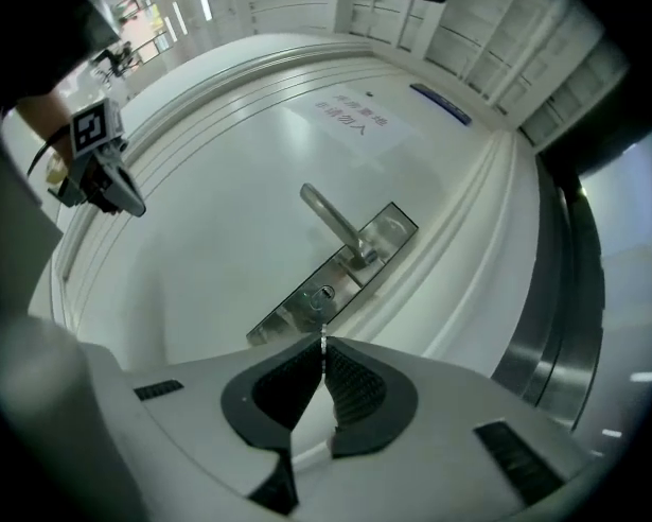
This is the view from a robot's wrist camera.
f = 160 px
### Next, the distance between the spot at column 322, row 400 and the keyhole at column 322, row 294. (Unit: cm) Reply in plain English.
As the crow flies, the spot at column 322, row 400 to the keyhole at column 322, row 294 is 14.5 centimeters.

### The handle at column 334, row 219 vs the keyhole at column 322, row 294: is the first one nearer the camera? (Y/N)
Y

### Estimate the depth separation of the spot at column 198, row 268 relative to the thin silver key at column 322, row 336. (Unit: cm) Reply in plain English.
Behind the thin silver key at column 322, row 336, at a greater camera distance, sits the spot at column 198, row 268, by 13.9 centimeters.

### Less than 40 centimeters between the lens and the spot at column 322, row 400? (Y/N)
Y

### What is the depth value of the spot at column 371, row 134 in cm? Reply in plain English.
The picture puts the spot at column 371, row 134 at a depth of 31.8 centimeters.

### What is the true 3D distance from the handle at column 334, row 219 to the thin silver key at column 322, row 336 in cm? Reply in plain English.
Measured in 3D, the distance from the handle at column 334, row 219 to the thin silver key at column 322, row 336 is 13.7 centimeters.

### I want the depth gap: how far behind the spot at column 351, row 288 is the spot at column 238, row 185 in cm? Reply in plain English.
The distance from the camera to the spot at column 238, row 185 minus the distance to the spot at column 351, row 288 comes out to 4.2 centimeters.

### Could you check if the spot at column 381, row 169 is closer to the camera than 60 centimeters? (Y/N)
Y

